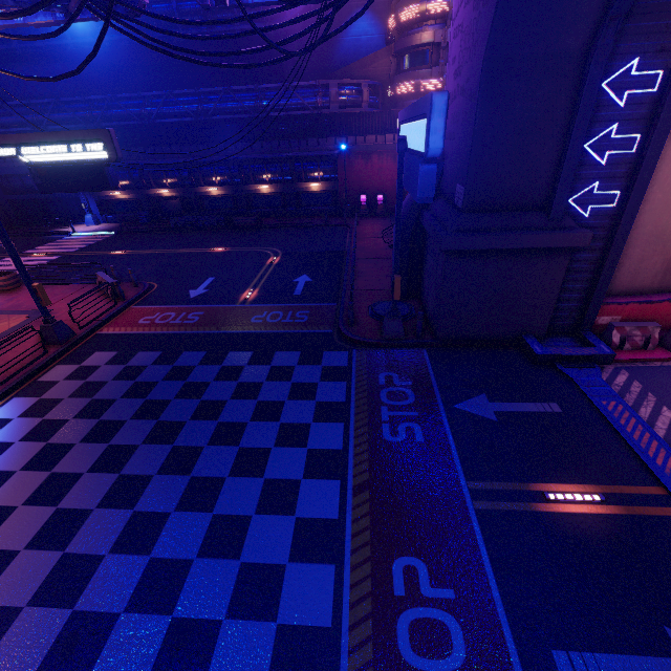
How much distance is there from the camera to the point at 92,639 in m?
5.54

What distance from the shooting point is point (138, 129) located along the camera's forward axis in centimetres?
3066

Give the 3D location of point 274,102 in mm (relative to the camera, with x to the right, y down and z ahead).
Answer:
(-5036, -19154, 27547)

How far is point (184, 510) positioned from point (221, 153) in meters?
32.3

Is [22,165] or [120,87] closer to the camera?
[22,165]

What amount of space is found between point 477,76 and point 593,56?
105 inches

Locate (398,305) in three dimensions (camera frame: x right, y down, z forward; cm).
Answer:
(284, -134, 1501)

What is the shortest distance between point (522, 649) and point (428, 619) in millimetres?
1412

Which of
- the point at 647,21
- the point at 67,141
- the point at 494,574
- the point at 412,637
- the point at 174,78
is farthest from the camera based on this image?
the point at 174,78

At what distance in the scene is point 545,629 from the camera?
5371 mm

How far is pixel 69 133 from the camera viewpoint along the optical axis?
388 inches

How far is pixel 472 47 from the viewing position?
9.56 m

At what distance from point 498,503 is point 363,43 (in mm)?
41940

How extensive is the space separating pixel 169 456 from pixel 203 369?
382 cm

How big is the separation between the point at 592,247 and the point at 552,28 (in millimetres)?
6184

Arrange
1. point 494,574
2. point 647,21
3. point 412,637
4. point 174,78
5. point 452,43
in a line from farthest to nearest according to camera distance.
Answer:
point 174,78 > point 452,43 > point 647,21 > point 494,574 > point 412,637

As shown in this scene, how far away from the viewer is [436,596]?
5.83 meters

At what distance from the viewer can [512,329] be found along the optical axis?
1216 centimetres

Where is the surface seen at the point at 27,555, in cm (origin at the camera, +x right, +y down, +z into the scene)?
(-618, 441, 674)

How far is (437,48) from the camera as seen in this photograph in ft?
87.6

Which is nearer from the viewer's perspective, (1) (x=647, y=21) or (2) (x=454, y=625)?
(2) (x=454, y=625)

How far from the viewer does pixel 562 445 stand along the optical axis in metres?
8.45

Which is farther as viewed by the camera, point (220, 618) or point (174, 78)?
point (174, 78)
